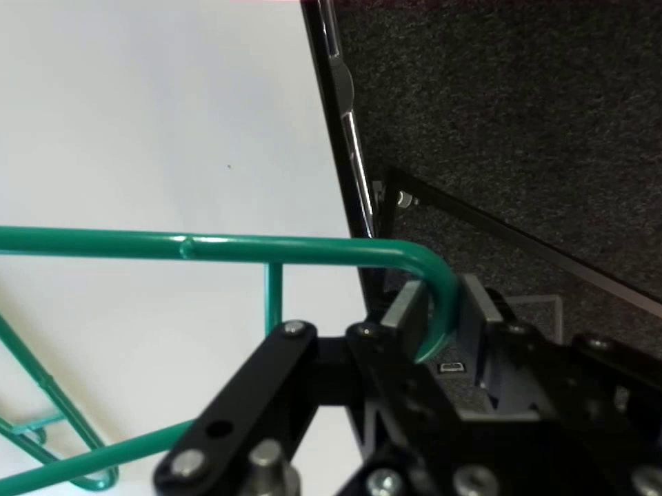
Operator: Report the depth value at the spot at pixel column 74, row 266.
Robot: 0.247 m
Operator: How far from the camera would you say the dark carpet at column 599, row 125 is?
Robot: 0.850 m
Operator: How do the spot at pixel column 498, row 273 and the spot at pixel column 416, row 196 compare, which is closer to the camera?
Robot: the spot at pixel column 416, row 196
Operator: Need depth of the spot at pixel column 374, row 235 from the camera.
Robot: 0.875 m
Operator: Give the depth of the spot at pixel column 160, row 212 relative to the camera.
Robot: 0.223 m
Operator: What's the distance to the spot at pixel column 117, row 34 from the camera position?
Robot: 0.192 m
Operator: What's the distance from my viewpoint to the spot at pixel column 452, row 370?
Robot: 1.124 m
